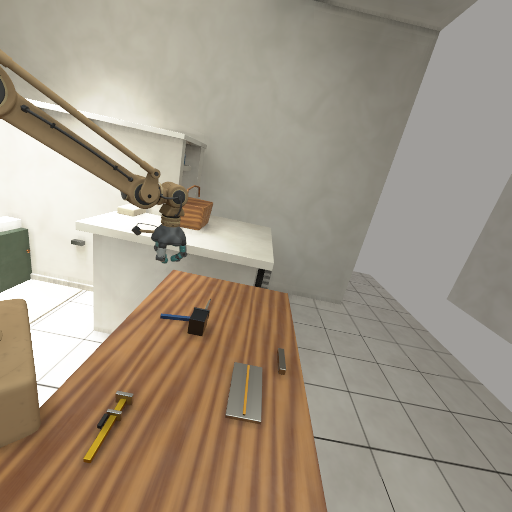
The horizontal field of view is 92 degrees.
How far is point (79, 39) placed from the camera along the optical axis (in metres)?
2.551

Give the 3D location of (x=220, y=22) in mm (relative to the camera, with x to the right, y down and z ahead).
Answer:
(-354, -2329, 2460)

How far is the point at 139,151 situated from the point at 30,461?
209.2 cm

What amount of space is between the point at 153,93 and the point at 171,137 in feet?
3.660

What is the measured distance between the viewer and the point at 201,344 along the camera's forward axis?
922mm

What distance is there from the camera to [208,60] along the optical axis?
2.565 metres

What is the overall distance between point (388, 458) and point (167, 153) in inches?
104.89

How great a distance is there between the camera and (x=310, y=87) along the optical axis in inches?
102.56

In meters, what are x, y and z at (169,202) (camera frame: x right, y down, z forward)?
(-0.258, -0.160, 0.737)

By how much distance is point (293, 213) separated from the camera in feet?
9.940

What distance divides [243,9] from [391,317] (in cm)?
391.4

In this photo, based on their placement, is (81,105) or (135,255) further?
(81,105)

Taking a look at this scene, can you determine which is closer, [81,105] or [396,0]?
[396,0]

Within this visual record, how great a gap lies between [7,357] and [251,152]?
273.2 cm

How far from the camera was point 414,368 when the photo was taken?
7.882ft

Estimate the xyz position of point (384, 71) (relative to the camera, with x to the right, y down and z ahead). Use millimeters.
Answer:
(1321, -1896, 2535)

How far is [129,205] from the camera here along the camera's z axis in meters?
2.103

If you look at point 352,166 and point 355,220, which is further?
point 355,220

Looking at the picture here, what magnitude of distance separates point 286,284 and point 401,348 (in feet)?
4.846

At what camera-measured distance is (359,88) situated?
2591 mm

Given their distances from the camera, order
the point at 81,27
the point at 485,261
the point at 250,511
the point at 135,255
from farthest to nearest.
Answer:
the point at 485,261, the point at 81,27, the point at 135,255, the point at 250,511

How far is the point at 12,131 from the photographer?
2.054 m

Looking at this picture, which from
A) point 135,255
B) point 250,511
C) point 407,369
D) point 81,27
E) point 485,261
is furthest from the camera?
point 485,261
